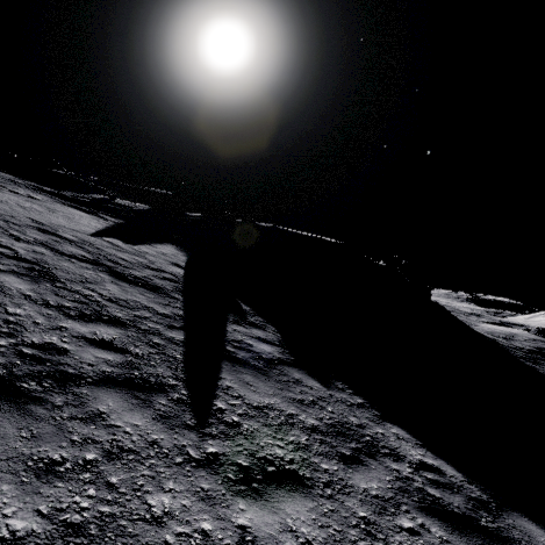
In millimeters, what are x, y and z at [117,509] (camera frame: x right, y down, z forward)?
(-1268, 1946, 2889)

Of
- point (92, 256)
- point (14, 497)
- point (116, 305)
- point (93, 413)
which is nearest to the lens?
point (14, 497)

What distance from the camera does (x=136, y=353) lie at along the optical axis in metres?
5.72

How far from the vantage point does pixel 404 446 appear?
6147 millimetres

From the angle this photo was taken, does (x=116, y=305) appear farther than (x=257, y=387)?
Yes

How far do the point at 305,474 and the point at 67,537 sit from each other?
2650 millimetres

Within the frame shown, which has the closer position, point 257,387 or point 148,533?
point 148,533

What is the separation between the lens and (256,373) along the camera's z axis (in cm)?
679

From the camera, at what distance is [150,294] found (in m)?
9.11

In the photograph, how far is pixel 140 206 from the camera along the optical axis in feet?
102

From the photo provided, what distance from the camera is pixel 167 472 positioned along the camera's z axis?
3.51m

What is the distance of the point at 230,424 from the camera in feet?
15.7

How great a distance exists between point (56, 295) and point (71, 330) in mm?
1520

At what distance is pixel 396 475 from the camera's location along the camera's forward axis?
5.14 meters

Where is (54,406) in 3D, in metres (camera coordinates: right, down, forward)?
(-2.35, 1.44, 3.79)

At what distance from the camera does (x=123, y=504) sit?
2953mm

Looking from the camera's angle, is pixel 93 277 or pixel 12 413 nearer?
pixel 12 413

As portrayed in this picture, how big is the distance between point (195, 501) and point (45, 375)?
2.39m

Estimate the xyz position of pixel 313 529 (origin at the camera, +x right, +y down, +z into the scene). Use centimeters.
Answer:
(38, 250, 354)

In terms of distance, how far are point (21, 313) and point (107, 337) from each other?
1340mm

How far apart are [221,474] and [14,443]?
197 cm

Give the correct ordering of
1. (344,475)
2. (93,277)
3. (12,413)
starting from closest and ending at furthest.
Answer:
(12,413)
(344,475)
(93,277)

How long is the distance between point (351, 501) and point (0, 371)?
426cm
